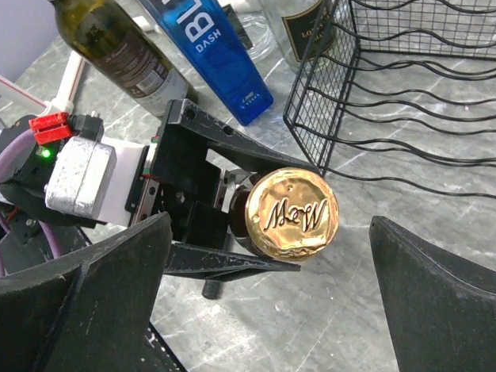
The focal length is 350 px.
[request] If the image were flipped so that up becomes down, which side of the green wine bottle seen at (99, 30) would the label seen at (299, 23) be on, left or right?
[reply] Right.
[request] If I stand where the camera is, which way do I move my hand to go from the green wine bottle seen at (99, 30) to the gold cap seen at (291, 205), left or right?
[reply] Right.
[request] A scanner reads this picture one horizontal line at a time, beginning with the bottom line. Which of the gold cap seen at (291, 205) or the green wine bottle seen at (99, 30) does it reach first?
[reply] The gold cap.
